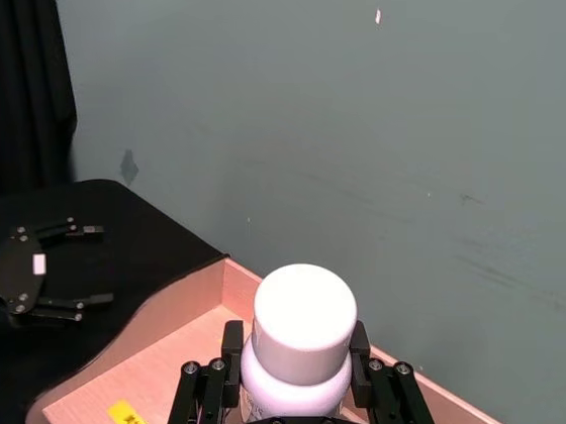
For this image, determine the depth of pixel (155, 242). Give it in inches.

25.2 inches

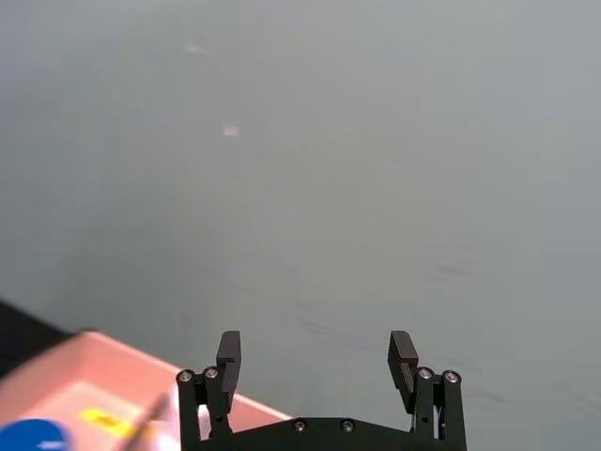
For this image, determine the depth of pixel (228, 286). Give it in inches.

19.4 inches

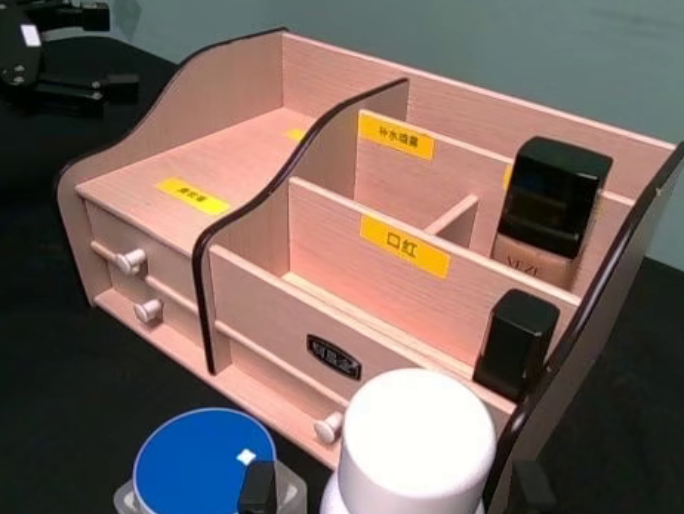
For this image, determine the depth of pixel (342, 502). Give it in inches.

5.5 inches

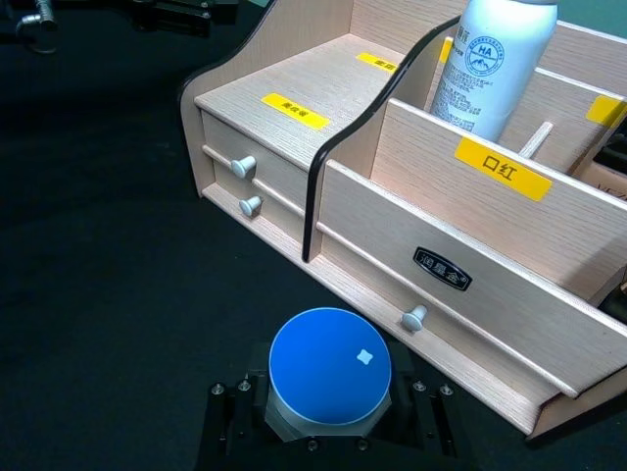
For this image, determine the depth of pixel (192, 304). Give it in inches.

9.6 inches

